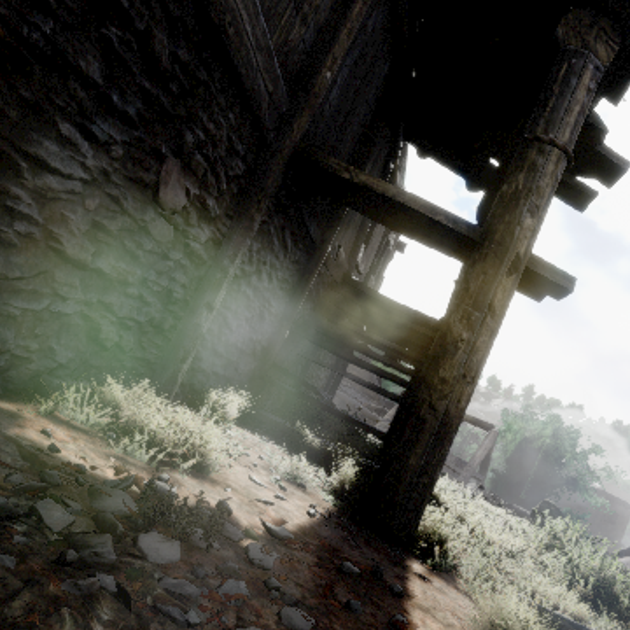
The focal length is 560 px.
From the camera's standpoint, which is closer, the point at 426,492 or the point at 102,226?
the point at 102,226

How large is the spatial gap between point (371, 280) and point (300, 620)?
11.3 metres

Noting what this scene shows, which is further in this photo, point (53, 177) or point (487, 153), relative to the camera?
point (487, 153)

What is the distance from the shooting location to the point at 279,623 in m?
1.92

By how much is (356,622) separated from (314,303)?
6.25m

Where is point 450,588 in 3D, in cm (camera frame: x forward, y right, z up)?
(357, 87, -175)

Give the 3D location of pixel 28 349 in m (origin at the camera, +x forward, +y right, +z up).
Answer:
(2.89, -1.47, -0.18)

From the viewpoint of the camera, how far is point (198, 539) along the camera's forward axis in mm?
2227

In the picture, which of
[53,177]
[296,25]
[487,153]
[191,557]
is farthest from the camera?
[487,153]

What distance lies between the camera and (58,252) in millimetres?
2759

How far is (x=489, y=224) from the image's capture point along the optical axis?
450cm

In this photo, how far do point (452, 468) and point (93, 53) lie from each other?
24625 millimetres

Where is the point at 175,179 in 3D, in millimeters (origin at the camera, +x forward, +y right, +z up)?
(3397, -844, 820)

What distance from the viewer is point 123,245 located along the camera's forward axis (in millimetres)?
3212

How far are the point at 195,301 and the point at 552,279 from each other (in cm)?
285

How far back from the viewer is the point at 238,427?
18.3 ft

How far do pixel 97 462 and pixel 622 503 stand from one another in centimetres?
4805

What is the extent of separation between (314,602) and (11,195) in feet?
6.84

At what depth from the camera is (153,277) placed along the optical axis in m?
3.69

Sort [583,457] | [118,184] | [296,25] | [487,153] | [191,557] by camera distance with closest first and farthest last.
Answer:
[191,557]
[118,184]
[296,25]
[487,153]
[583,457]

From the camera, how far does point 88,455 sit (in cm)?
260

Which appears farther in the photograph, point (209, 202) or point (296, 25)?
point (296, 25)

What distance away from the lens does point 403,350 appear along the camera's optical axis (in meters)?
8.05
